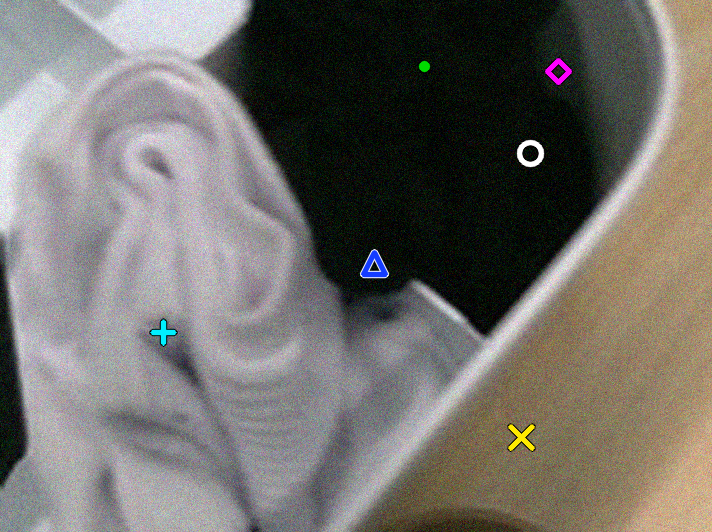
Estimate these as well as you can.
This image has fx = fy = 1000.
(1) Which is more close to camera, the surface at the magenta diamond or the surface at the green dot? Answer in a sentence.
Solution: Comparing the surface at the magenta diamond with the surface at the green dot, the nearer to the camera is the surface at the green dot.
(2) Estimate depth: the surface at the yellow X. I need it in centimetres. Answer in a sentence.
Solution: The depth of the surface at the yellow X is 21.4 cm.
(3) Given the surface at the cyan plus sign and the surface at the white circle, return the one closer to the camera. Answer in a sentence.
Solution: Comparing how far the surface at the cyan plus sign and the surface at the white circle are from the camera, the nearer is the surface at the cyan plus sign.
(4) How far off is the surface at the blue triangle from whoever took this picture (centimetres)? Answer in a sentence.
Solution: In this image, the depth of the surface at the blue triangle is roughly 16.0 cm.
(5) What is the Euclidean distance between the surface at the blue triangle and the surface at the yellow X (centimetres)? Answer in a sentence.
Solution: A straight line from the surface at the blue triangle to the surface at the yellow X would be 7.3 cm long.
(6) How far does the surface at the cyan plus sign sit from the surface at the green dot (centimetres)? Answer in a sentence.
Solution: In the real scene, the surface at the green dot and the surface at the cyan plus sign are separated by 6.0 cm, point to point.
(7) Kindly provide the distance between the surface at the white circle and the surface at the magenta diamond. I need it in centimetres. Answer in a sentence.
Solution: The estimated distance from the surface at the magenta diamond to the surface at the white circle is 2.2 cm.
